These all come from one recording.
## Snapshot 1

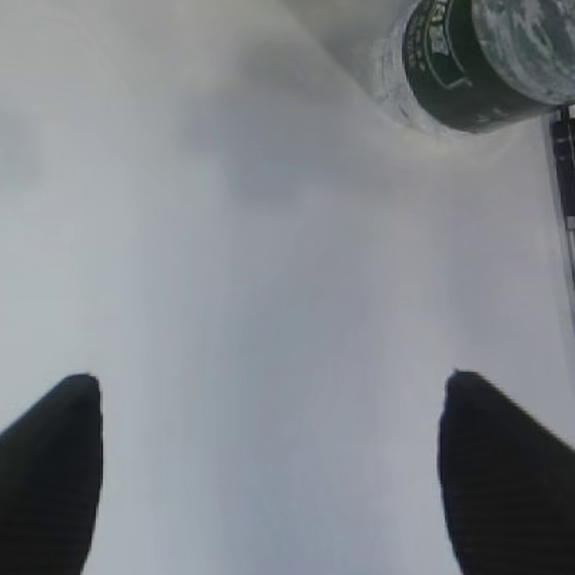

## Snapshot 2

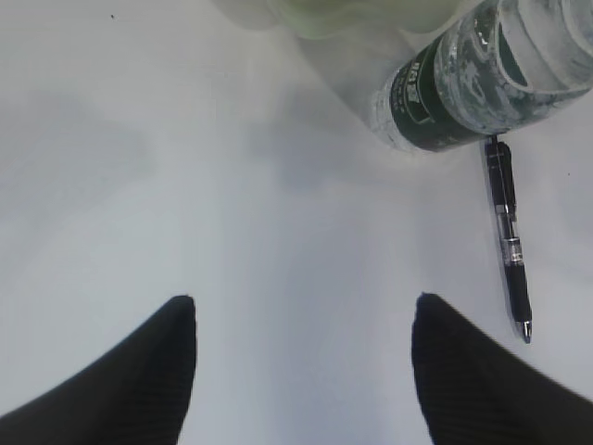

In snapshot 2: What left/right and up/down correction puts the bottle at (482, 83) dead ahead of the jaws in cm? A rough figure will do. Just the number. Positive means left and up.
[-7, 5]
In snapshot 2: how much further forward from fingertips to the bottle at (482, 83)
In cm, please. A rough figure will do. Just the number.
9
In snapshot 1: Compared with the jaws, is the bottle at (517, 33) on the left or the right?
right
